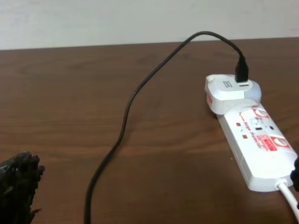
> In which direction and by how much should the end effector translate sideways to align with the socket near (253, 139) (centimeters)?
right by 10.7 cm
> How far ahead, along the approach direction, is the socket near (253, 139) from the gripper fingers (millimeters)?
170 mm
